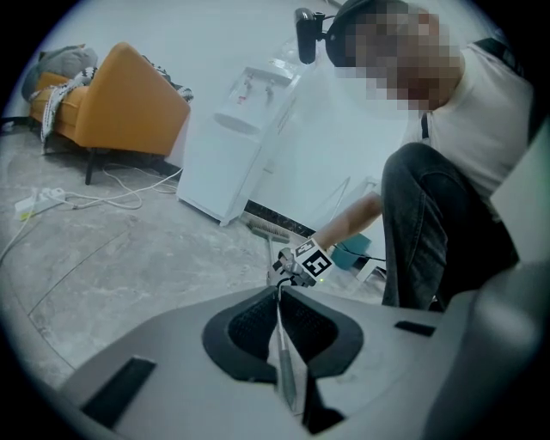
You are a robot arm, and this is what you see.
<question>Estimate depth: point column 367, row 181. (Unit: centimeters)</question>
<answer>Approximately 107.5 cm.</answer>
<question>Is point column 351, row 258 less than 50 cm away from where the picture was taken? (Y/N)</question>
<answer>N</answer>
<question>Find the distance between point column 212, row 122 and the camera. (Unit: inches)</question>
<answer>About 18.0 in from the camera.</answer>
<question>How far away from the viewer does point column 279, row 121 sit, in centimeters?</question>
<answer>53.5 cm, roughly.</answer>
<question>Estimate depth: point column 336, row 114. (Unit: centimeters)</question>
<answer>Maybe 84.4 cm.</answer>
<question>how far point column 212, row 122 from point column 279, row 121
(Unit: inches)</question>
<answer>Straight line: 12.1 in.</answer>
